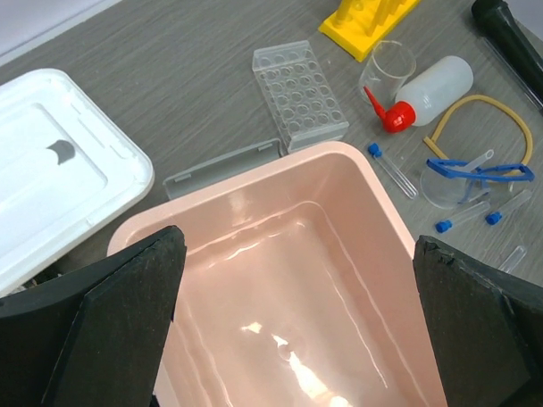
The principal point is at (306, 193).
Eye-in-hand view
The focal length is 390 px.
1. What would the coordinates of the white lid be in the camera's reference frame (x forward, y left, z up), in mm?
(385, 269, 23)
